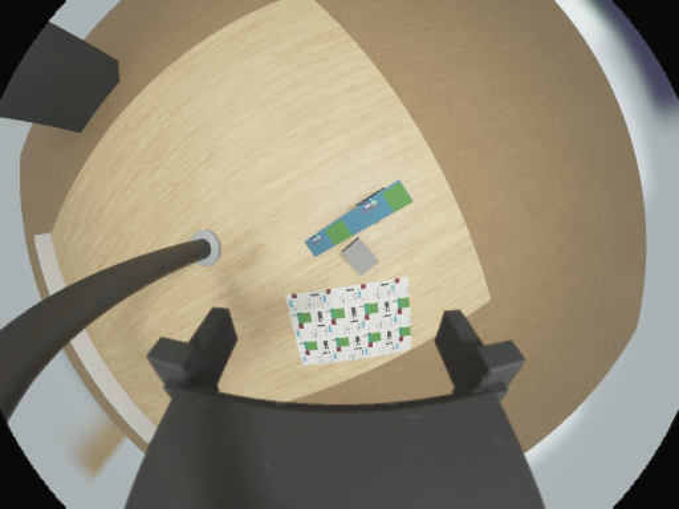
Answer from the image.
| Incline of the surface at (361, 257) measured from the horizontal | 0° |
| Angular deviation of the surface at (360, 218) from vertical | 55° |
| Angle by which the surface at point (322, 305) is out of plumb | 90° |
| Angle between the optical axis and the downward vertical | 10° |
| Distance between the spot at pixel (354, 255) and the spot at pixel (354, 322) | 7.0 inches |
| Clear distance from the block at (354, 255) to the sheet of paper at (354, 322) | 1.1 inches |
